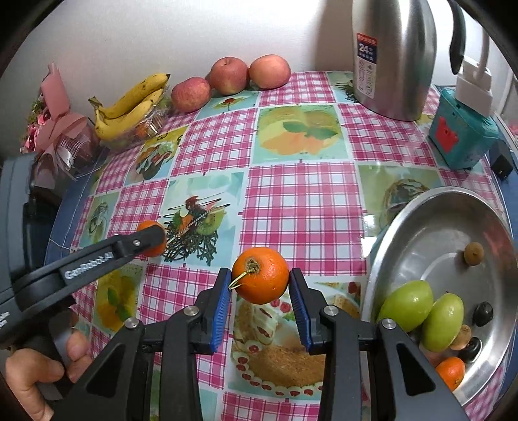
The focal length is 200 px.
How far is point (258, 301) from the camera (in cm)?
11.2
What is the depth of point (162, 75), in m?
0.273
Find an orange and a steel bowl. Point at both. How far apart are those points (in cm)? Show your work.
Orange: at (265, 281), depth ≈ 10.7 cm
Steel bowl: at (423, 244), depth ≈ 14.1 cm
Gap in the image plane ≈ 15.6 cm
Depth gap = 14.1 − 10.7 = 3.4 cm
Total distance = √(gap in the image plane² + depth gap²) = √(15.6² + 3.4²) = 16.0 cm
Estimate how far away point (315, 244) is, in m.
0.175
